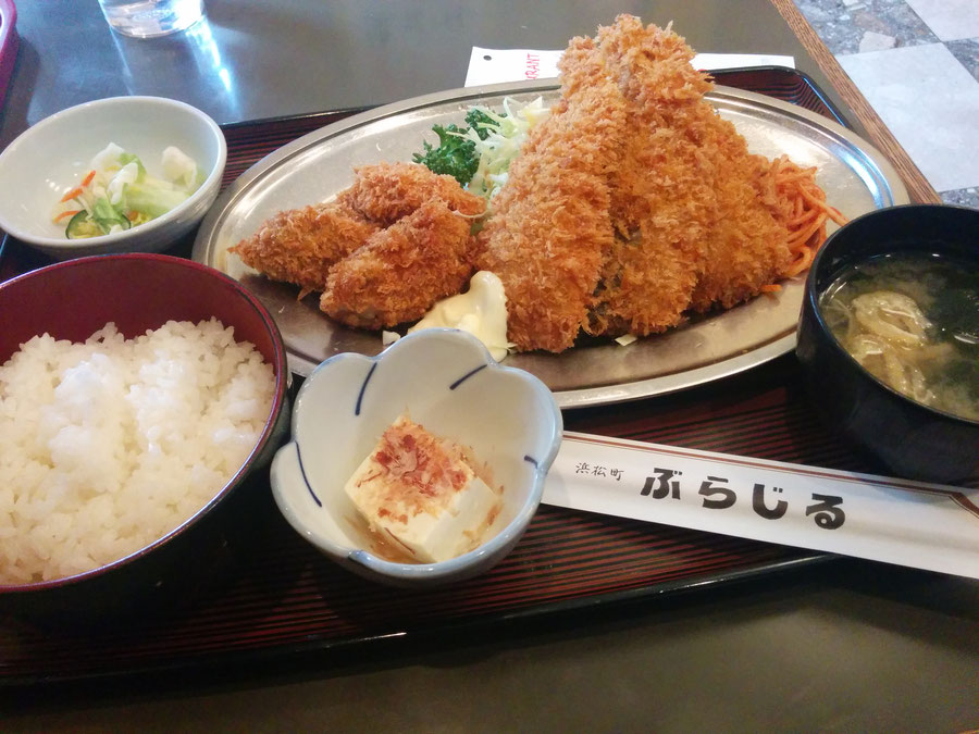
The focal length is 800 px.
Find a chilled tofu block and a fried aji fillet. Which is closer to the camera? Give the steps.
Chilled tofu block: pixel (423, 494), depth: about 25.5 cm
Fried aji fillet: pixel (654, 183), depth: about 32.1 cm
Comparison: 25.5 < 32.1
Answer: chilled tofu block
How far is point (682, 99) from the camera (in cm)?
32.5
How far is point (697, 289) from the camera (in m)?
0.332
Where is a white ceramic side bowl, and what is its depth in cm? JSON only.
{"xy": [433, 402], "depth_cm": 28.9}
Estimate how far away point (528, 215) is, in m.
0.321
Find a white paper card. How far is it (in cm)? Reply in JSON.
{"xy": [547, 65], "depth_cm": 48.0}
